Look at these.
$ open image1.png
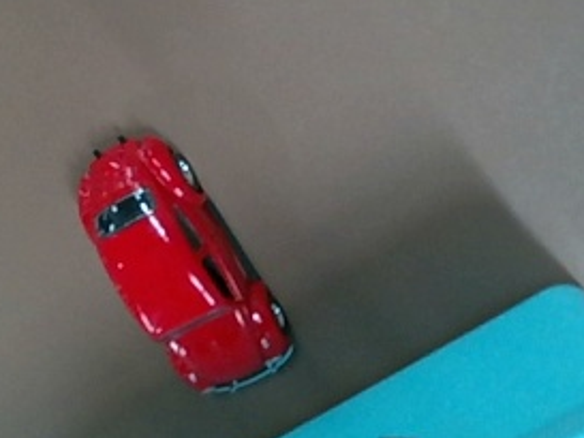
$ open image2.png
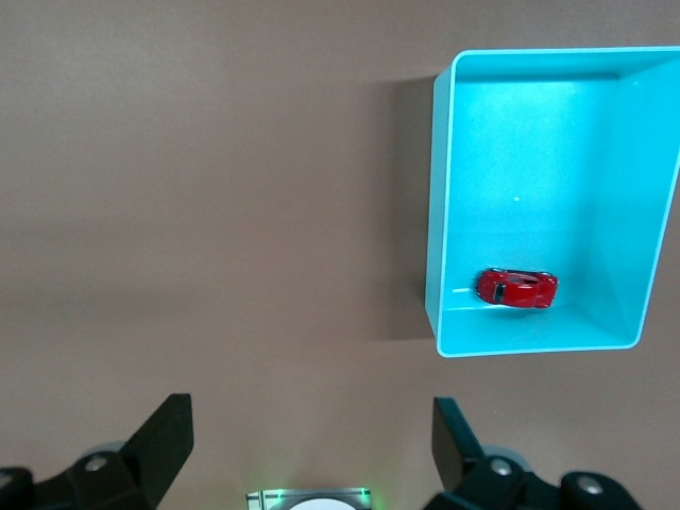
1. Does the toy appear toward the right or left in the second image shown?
right
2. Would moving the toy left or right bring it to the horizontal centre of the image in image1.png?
right
